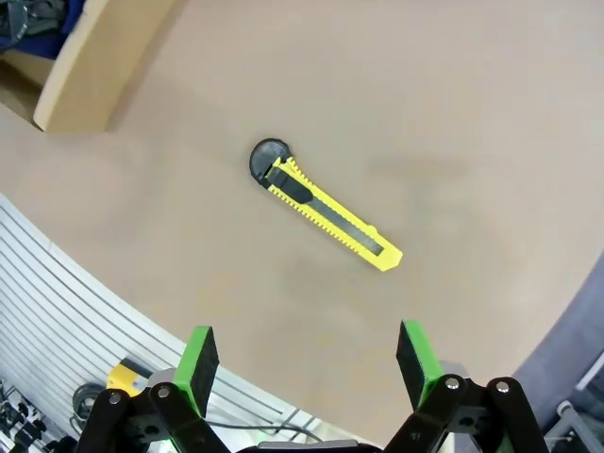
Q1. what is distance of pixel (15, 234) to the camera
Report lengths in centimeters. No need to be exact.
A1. Close to 46 centimetres.

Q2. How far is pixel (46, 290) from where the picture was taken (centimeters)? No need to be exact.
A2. That's 49 centimetres.

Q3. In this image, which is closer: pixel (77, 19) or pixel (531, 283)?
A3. Pixel (77, 19) is closer to the camera.

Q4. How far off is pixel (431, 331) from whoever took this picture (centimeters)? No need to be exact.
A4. Looks like 30 centimetres.

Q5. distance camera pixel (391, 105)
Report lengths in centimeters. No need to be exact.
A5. Approximately 25 centimetres.

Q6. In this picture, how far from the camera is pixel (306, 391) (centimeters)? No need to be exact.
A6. Close to 32 centimetres.

